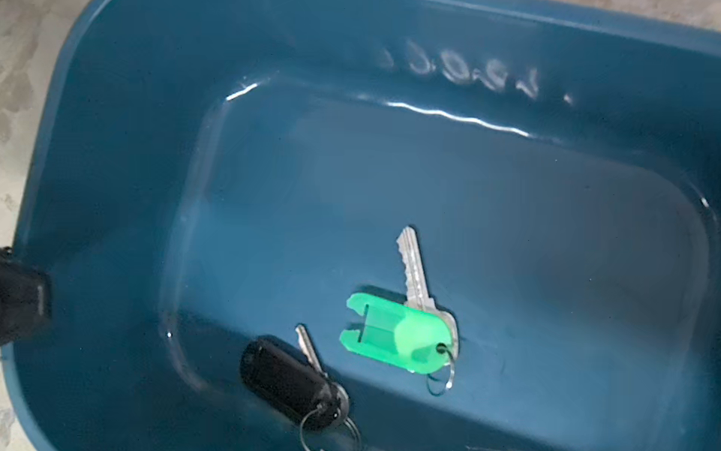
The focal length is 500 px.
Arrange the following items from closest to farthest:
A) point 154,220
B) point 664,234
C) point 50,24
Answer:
point 664,234, point 154,220, point 50,24

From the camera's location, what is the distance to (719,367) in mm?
157

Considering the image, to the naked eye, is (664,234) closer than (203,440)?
Yes

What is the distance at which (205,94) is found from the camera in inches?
9.19

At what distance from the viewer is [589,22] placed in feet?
0.427

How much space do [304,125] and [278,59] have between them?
0.026 meters

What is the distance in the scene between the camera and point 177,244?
0.783 feet

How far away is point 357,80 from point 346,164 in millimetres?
32

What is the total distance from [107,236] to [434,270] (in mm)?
128

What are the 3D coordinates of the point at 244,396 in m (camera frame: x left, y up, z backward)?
(0.049, -0.070, -0.224)

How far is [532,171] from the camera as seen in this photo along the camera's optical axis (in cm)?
19.4

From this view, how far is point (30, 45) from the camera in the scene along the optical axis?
290mm

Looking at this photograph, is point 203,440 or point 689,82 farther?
point 203,440

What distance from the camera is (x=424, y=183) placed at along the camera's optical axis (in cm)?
20.8

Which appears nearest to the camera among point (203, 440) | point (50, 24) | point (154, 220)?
point (203, 440)

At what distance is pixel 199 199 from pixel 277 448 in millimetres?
107

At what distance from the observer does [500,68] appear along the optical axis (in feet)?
0.548

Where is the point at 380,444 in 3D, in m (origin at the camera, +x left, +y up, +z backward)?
(-0.009, -0.084, -0.202)

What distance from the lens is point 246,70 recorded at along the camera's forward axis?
0.232 m

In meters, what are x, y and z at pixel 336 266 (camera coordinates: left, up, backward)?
(0.009, -0.017, -0.217)

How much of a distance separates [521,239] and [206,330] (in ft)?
0.468

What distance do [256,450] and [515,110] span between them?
0.529 ft

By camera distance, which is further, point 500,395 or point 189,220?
point 189,220
